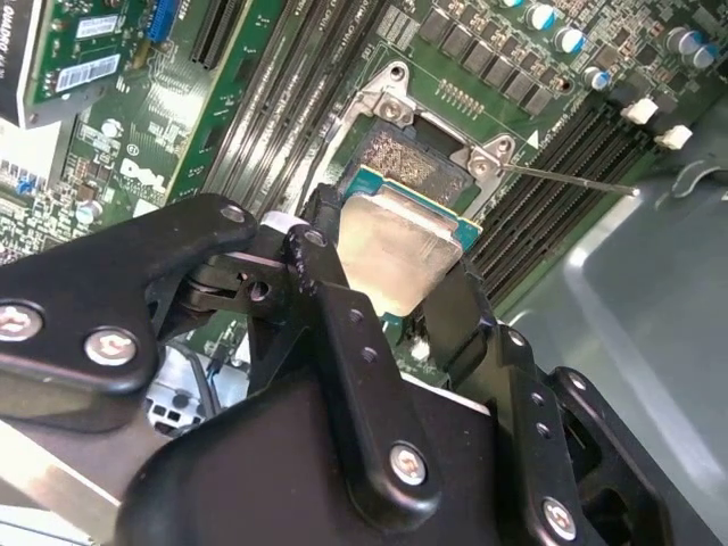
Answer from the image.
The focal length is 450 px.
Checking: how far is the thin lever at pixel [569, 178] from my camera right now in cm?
19.7
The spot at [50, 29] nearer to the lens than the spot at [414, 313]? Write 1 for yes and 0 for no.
1
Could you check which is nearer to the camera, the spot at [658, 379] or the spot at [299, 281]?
spot at [299, 281]
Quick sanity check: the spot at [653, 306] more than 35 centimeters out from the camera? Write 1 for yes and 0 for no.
0
